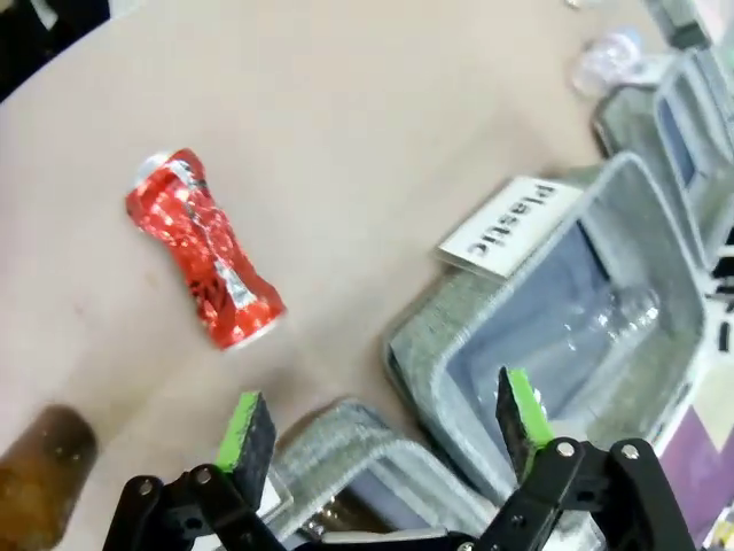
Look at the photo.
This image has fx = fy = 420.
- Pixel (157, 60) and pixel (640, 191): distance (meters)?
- 0.43 meters.
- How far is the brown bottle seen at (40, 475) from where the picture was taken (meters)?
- 0.15 meters.
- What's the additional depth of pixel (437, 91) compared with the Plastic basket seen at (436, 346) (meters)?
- 0.08 meters.
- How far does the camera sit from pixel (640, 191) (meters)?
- 0.32 meters.
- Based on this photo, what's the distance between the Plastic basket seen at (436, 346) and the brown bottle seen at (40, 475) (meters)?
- 0.25 meters.
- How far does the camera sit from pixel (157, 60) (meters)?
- 0.25 meters.
